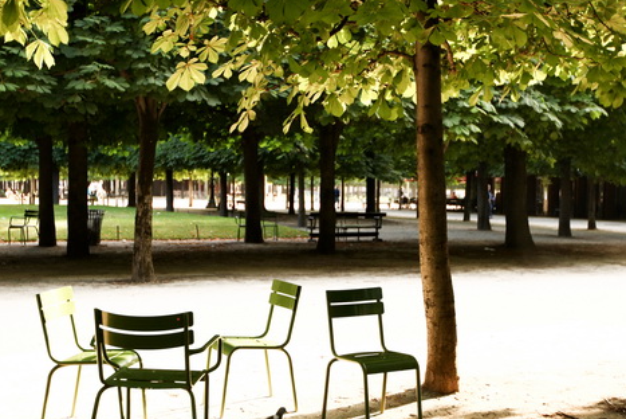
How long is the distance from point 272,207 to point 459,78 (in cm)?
6157

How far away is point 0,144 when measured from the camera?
150 feet

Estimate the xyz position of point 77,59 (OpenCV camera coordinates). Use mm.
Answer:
(-4040, -2555, 13707)

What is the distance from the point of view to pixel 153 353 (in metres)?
7.96

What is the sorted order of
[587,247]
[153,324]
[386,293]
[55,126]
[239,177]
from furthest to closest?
[239,177] → [587,247] → [55,126] → [386,293] → [153,324]

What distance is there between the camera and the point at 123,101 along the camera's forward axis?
16.0 m

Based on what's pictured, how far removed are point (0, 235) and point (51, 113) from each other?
12933 mm

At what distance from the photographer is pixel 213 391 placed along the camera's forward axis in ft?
21.4

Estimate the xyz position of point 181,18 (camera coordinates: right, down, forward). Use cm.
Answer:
(-96, -139, 583)

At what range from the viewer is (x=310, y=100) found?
7477 millimetres

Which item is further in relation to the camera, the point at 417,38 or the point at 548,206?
the point at 548,206

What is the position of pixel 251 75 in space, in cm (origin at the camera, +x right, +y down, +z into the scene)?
(-52, -112, 670)

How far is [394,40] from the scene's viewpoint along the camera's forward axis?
7080 mm

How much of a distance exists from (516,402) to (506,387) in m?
0.47

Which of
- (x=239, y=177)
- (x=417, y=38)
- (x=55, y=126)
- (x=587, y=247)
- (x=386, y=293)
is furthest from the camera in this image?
(x=239, y=177)

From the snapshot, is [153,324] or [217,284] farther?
[217,284]

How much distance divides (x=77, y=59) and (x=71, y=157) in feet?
18.7

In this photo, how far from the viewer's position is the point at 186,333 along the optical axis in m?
4.74

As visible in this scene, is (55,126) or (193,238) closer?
(55,126)

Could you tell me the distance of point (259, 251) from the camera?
22.0m

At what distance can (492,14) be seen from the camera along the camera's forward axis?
5.62m

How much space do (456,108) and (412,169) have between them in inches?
1100

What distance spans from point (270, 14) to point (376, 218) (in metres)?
21.6
